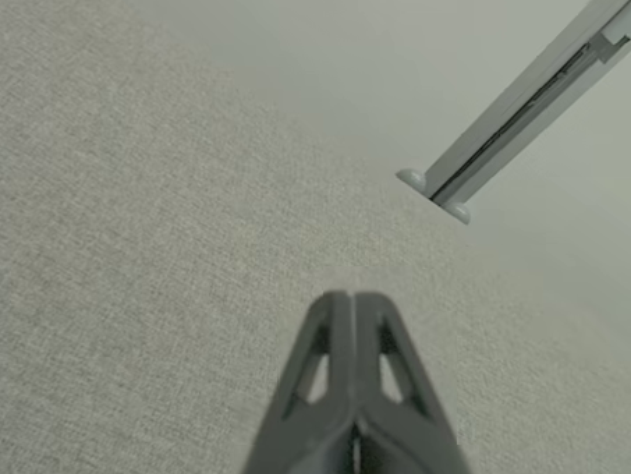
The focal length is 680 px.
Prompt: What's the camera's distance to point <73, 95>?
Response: 31.7 centimetres.

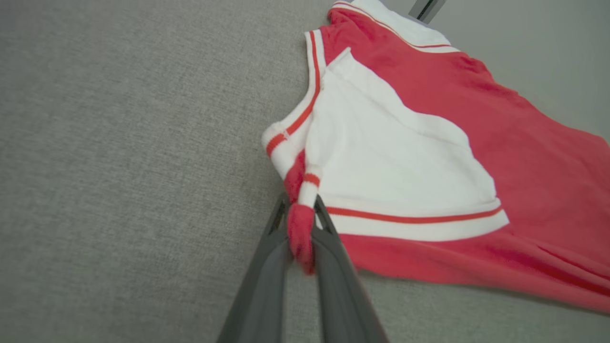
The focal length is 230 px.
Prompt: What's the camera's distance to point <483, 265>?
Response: 15.2 centimetres.

